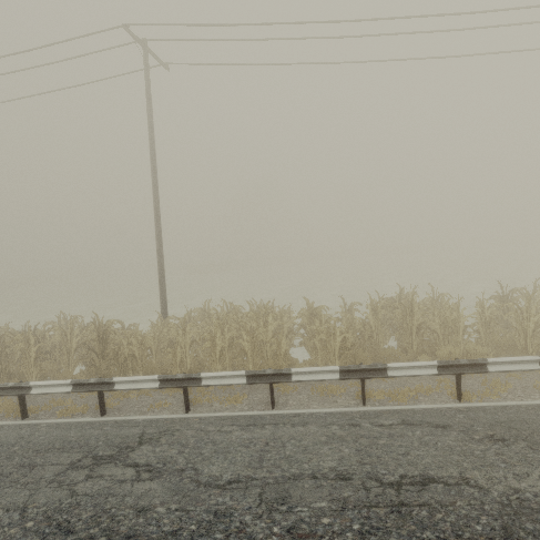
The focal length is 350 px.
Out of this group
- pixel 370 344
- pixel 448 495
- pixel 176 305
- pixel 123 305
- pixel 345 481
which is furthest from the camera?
pixel 123 305

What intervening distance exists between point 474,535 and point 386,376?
11.6 ft

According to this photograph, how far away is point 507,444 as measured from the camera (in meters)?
5.38

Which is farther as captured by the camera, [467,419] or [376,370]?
[376,370]

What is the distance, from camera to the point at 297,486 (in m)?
4.93

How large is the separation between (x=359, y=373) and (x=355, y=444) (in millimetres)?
1769

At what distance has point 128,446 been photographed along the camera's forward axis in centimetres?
660

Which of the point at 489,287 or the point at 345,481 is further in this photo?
the point at 489,287

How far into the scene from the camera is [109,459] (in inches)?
244

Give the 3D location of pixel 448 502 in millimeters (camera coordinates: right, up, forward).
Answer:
(2258, -2946, 4289)

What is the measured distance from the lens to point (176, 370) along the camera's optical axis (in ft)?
32.7

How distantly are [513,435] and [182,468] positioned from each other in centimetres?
545

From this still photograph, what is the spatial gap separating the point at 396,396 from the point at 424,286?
2124 centimetres

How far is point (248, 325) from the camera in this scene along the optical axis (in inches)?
413

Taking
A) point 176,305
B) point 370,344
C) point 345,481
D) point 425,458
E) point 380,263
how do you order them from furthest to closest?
point 380,263 > point 176,305 > point 370,344 > point 425,458 > point 345,481

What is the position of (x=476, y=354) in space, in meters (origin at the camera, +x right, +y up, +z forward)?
(5.71, -2.35, 9.45)

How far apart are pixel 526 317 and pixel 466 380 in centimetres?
244

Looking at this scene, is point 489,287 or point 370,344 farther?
point 489,287

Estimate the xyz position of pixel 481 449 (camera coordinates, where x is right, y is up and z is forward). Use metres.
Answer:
(3.32, -2.82, 5.30)

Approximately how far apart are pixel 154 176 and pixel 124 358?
7695 mm

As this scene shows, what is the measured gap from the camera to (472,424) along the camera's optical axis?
6096 millimetres

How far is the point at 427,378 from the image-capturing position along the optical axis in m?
8.74

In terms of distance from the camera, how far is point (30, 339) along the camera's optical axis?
35.6ft
